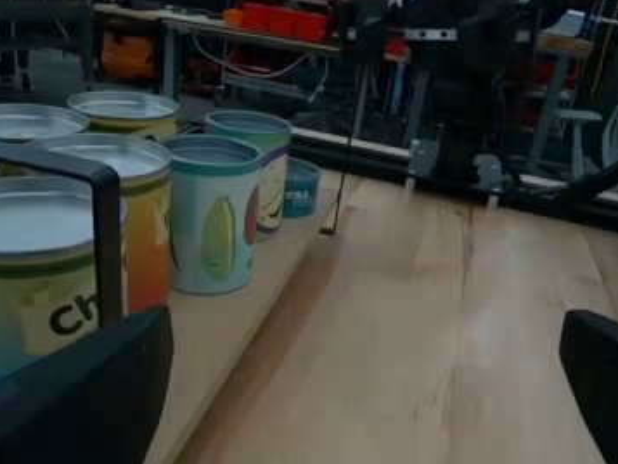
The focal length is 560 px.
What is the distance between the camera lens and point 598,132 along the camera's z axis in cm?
263.1

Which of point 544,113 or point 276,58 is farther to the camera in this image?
point 276,58

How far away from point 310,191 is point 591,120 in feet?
8.213

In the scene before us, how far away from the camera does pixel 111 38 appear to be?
333.9 cm

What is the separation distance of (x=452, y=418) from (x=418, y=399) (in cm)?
2.5

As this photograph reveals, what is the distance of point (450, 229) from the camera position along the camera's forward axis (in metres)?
0.633

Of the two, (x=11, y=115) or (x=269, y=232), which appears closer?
(x=11, y=115)

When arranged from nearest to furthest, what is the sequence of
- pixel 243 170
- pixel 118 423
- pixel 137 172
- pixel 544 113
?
1. pixel 118 423
2. pixel 137 172
3. pixel 243 170
4. pixel 544 113

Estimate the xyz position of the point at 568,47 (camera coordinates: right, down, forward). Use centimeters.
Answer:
(108.9, -77.3, 231.1)

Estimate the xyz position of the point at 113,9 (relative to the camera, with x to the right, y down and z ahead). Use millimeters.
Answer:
(-1028, -1171, 2998)

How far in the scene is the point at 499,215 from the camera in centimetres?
69.9

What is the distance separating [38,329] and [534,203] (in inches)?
26.33

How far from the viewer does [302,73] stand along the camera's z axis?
3.316m

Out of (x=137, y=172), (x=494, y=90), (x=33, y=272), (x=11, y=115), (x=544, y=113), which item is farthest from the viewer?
(x=544, y=113)

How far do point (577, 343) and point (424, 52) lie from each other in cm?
48.0

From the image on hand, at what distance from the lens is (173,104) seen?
37.5 cm

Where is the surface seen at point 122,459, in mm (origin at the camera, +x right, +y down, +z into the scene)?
(-28, 35, 85)

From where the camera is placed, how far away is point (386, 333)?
0.422 meters

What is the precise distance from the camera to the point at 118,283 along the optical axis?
0.500ft

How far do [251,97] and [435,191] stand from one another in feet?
9.424

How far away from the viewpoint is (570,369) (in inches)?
4.09

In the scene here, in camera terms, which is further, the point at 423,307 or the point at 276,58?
the point at 276,58

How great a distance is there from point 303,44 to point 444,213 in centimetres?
221.3
